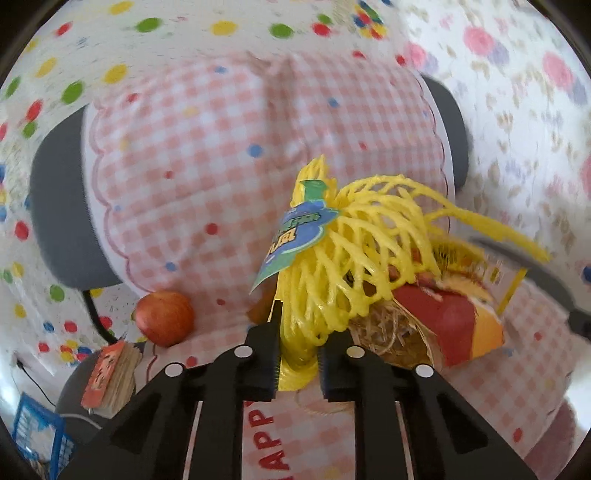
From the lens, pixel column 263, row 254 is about 0.28 metres away.
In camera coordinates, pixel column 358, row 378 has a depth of 0.07 metres.
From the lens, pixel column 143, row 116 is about 0.19 metres away.
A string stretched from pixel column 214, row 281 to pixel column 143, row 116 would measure 0.24 metres.
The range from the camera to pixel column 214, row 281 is 0.29 metres.
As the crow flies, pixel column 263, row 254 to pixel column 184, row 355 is 0.16 metres.
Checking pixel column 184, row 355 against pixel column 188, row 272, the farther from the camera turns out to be pixel column 188, row 272.
